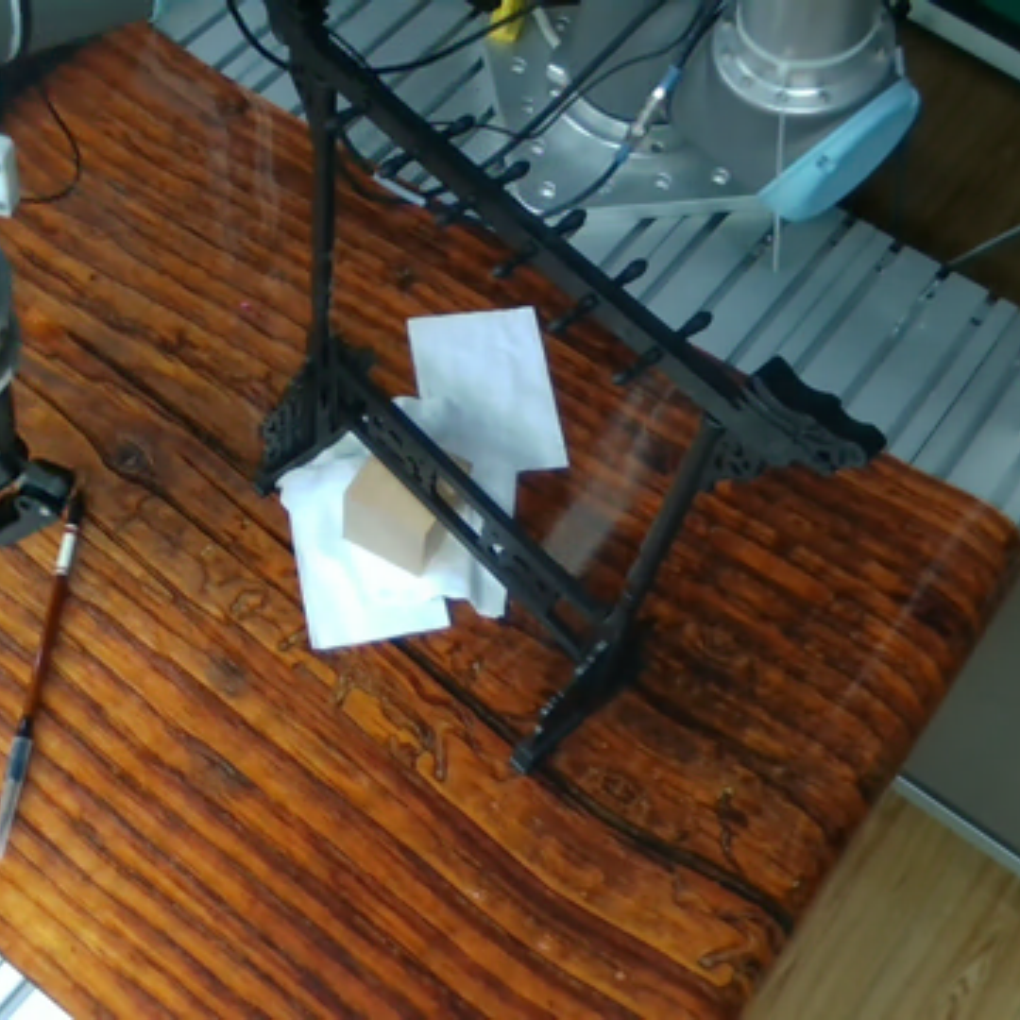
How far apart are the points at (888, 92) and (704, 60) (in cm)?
12.3
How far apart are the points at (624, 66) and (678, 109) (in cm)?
5.5
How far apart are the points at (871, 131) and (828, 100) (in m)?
0.048
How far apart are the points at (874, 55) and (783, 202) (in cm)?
11.1
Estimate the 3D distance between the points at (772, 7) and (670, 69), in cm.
14.6
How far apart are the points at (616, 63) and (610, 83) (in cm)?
2.1
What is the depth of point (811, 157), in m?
0.853
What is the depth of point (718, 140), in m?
0.905
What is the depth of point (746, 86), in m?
0.837
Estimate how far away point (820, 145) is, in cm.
84.8
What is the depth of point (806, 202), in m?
0.883
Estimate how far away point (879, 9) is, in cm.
76.9
